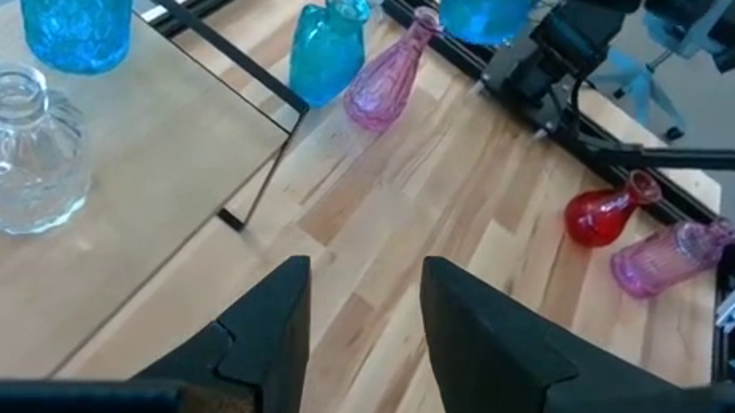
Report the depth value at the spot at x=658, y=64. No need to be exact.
It's 293cm away.
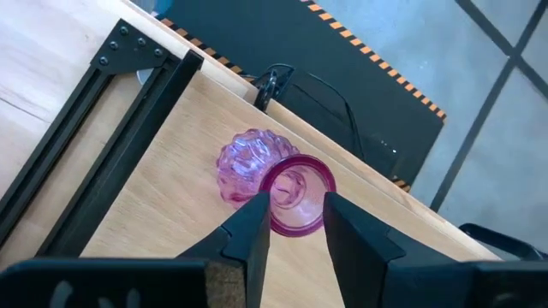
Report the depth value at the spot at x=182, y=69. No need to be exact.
It's 18cm away.
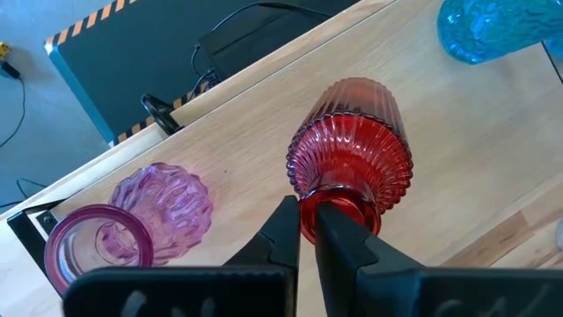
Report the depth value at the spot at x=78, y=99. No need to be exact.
It's 111cm away.
